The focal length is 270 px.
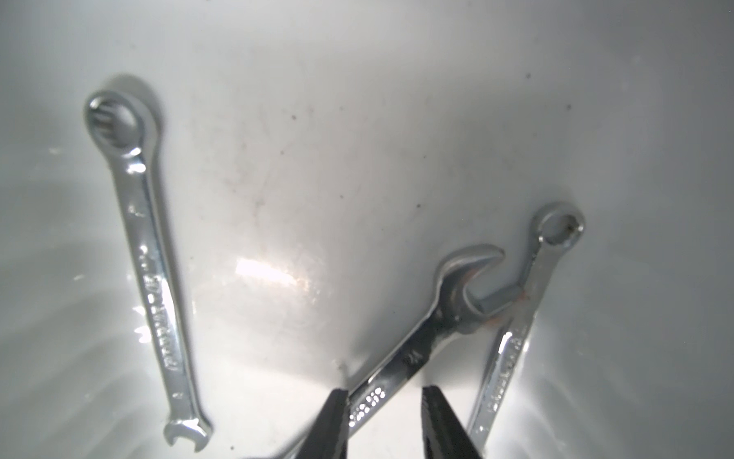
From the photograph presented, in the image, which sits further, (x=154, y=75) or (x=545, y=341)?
(x=545, y=341)

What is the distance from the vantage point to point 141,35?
0.07 m

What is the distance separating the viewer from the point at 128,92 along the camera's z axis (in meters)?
0.07

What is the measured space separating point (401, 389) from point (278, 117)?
0.09 metres

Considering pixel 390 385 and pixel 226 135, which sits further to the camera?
pixel 390 385

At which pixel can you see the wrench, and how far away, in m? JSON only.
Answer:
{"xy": [415, 348], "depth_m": 0.093}

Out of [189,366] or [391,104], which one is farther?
[189,366]

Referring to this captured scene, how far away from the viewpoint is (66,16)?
0.221 feet

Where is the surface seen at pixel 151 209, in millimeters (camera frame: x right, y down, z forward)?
(-62, -5, 82)

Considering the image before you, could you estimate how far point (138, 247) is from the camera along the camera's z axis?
0.09 m

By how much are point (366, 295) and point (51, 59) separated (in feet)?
0.32

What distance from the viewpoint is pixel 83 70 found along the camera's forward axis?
0.07 meters

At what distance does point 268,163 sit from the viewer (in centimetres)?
7.5

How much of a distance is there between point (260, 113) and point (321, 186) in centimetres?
2.2

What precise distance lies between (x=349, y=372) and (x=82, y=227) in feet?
0.30

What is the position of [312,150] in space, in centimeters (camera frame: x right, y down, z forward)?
(-1.4, -1.9, 7.4)

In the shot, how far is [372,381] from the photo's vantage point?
0.322 feet

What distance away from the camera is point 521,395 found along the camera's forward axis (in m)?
0.10
